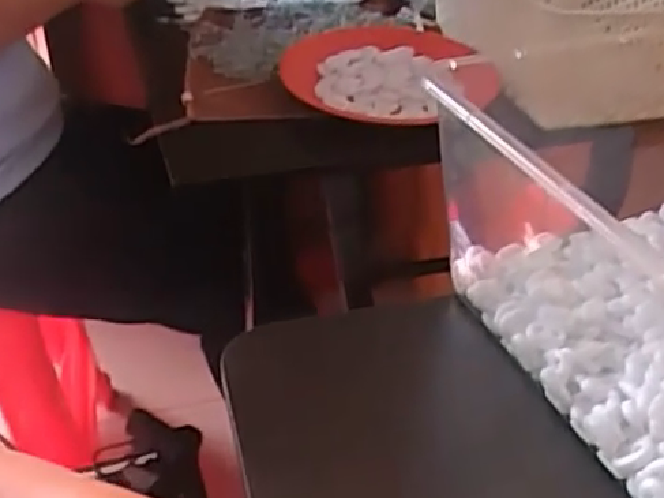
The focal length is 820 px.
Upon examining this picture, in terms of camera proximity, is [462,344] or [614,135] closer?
[462,344]

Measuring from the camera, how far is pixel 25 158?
0.88 metres

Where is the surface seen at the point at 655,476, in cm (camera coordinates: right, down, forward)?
(14.7, 10.4, 36.5)

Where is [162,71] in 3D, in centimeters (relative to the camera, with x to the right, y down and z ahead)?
(-18.8, -20.0, 94.1)

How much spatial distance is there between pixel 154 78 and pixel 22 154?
17.1 centimetres

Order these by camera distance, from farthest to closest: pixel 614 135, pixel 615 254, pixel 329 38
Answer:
pixel 329 38, pixel 614 135, pixel 615 254

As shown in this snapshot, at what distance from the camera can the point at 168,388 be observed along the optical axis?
1.39 meters

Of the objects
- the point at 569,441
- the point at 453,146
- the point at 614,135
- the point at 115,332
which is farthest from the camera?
the point at 115,332

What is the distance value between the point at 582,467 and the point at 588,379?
55 mm

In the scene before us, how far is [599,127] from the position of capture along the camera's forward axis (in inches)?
28.50

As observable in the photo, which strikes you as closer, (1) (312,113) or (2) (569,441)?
(2) (569,441)

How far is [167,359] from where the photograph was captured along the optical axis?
136.7cm

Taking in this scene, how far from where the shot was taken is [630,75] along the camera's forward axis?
703 mm

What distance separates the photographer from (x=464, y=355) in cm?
46.8

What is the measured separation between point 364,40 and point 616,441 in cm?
51.7

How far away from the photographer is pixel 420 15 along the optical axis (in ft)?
3.02

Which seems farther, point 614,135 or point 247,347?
point 614,135

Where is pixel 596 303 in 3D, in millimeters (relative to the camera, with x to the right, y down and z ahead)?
(157, 33, 478)

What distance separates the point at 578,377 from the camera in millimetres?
423

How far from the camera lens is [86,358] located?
52.89 inches

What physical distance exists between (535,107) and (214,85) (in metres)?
0.30

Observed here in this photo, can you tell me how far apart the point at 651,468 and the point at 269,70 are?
1.711 feet

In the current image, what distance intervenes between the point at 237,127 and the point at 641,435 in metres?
0.44
